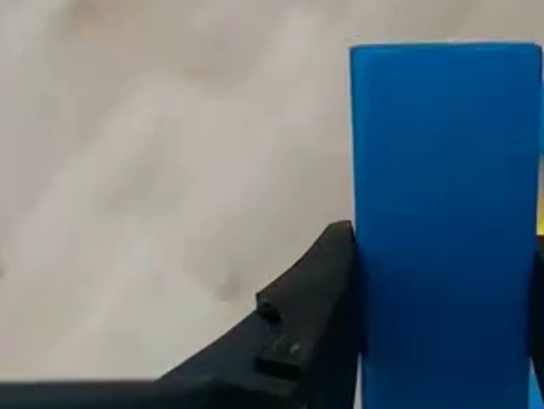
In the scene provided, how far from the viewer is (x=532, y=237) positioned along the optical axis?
0.087 m

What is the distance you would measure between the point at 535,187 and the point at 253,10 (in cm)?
21.0

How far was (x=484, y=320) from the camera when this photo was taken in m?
0.092

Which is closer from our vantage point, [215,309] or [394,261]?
[394,261]

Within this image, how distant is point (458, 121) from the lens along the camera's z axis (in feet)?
0.281

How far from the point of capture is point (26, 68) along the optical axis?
28.0 cm

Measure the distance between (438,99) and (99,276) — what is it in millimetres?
220

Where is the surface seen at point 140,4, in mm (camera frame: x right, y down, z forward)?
(-57, -89, 276)

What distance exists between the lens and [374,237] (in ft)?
0.304

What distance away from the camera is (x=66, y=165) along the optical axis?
279 millimetres

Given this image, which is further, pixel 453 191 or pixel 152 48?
pixel 152 48

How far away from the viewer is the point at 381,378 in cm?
9.8

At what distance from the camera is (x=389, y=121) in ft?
0.289

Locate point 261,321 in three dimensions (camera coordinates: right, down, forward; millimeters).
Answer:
(-1, 14, 76)

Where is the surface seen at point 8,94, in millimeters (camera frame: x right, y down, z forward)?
(-112, -48, 281)

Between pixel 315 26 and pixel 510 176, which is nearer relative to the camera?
pixel 510 176

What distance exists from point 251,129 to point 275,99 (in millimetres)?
17

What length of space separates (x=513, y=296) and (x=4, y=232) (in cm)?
24.3

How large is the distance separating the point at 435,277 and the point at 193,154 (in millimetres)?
194

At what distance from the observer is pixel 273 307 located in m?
0.079

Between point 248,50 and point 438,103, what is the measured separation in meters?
0.197
